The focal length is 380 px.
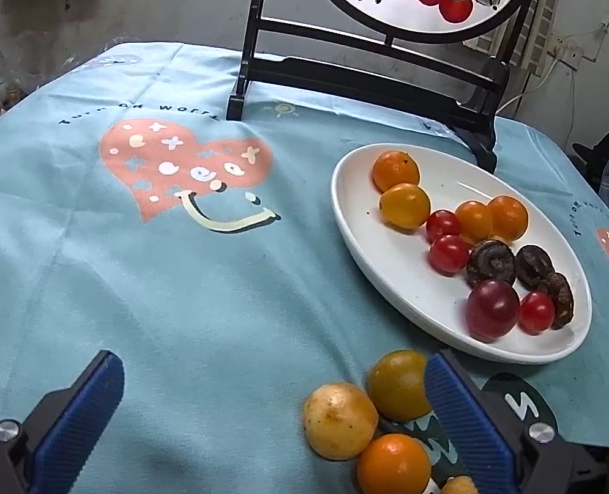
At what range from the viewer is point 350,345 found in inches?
8.56

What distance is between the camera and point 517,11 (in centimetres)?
37.4

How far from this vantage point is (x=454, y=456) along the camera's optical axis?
0.582ft

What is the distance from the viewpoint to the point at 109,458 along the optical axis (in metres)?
0.14

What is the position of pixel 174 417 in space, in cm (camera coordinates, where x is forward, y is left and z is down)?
(16.1, 6.1, 8.3)

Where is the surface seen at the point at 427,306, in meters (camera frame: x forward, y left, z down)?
(0.247, -0.085, 0.041)

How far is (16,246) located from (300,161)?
0.25 meters

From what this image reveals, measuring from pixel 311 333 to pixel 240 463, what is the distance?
0.09 meters

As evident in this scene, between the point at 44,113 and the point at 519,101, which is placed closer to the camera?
the point at 44,113

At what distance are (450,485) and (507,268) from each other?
6.76 inches

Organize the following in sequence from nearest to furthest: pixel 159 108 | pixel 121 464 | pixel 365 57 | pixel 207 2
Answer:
pixel 121 464
pixel 159 108
pixel 207 2
pixel 365 57

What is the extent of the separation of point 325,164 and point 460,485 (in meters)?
0.29

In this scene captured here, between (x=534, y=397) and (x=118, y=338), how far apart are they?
0.891 ft

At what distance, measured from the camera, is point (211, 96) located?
1.425 ft

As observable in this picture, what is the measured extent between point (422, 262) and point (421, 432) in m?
0.13

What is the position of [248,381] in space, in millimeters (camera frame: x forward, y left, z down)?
(186, 28, 70)

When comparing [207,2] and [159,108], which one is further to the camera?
[207,2]

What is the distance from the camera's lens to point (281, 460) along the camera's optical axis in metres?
0.16

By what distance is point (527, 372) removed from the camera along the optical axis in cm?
23.2

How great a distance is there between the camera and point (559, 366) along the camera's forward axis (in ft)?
0.79

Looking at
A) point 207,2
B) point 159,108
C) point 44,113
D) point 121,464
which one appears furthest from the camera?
point 207,2

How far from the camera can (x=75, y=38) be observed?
2.860 feet

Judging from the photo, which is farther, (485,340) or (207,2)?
(207,2)
